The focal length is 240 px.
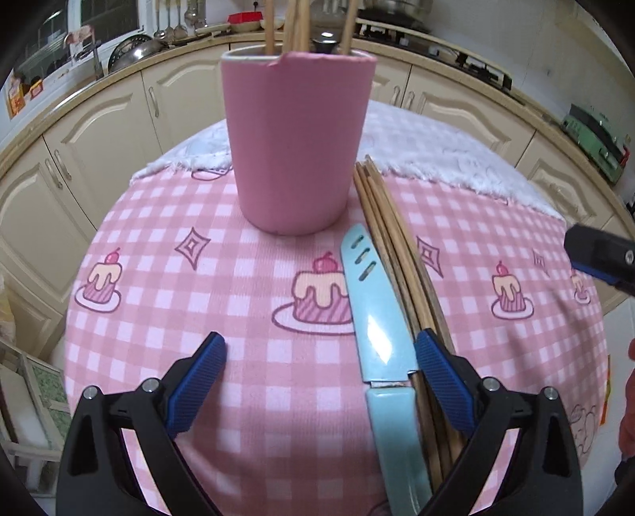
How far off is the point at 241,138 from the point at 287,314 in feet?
0.31

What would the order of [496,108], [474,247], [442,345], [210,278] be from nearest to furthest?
[442,345], [210,278], [474,247], [496,108]

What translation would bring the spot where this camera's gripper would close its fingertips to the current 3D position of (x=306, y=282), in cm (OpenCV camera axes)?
(-0.7, -2.5, 1.0)

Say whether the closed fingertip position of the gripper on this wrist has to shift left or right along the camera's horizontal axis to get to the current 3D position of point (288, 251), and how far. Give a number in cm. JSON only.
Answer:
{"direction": "left", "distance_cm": 2.0}

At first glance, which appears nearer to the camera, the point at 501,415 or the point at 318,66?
the point at 501,415

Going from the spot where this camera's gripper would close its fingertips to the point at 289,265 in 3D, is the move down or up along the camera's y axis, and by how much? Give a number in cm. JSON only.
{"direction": "up", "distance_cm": 3.5}

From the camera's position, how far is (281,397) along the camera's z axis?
4.12 inches

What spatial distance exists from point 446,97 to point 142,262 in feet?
2.59

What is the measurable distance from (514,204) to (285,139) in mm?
275

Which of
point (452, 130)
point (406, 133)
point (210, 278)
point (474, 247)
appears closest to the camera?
point (210, 278)

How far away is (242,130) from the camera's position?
0.334ft

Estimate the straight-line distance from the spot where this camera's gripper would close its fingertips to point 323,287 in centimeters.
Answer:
2.4

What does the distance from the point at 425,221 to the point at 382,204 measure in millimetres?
38

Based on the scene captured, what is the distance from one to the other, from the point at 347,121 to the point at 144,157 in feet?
3.47

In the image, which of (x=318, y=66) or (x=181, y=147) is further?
(x=181, y=147)

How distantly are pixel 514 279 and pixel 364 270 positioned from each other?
138 millimetres

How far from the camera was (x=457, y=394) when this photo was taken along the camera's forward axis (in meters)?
0.07

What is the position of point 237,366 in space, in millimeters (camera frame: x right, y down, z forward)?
(-42, 50, 110)

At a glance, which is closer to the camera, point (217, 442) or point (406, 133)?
point (217, 442)

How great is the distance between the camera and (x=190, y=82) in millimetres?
705

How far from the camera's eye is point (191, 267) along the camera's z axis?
0.14 m

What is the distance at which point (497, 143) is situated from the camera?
514 mm

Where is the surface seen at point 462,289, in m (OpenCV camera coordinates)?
(0.097, 0.017, 0.147)

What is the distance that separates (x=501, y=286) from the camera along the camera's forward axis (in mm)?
151

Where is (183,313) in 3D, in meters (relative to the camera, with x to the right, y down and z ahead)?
(-0.078, 0.027, 0.122)

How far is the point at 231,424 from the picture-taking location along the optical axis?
0.09 metres

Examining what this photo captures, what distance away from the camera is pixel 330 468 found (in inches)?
3.39
